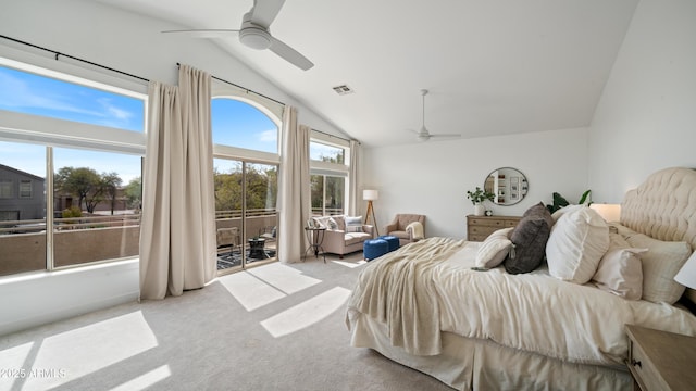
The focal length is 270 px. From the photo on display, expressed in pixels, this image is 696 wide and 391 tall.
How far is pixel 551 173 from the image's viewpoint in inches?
216

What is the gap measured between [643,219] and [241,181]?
5000 mm

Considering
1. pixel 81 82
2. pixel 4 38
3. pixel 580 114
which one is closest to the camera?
pixel 4 38

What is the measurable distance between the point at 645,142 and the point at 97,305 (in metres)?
6.04

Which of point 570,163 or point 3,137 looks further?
point 570,163

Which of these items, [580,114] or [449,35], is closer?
[449,35]

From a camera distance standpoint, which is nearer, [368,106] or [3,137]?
[3,137]

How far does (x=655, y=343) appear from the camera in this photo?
3.87 feet

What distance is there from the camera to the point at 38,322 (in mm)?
2674

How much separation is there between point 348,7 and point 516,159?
478cm

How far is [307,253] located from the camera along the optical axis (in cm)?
561

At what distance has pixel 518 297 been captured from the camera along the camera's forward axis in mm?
1717

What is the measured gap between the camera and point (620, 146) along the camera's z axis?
330 cm

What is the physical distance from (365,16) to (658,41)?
273 centimetres

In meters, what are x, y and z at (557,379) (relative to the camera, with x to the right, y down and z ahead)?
(1.28, 1.12, 1.63)

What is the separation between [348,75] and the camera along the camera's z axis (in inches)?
175

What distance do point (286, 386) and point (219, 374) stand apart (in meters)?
0.54

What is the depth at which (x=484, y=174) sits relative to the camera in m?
6.12

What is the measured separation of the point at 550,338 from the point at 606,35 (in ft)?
11.8

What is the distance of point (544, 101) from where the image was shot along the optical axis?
457cm

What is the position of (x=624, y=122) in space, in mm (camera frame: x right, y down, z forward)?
(3270, -867, 3166)

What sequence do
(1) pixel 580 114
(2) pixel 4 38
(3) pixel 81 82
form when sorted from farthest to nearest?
(1) pixel 580 114, (3) pixel 81 82, (2) pixel 4 38

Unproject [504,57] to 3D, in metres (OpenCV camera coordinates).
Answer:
(2.10, -1.86, 3.60)
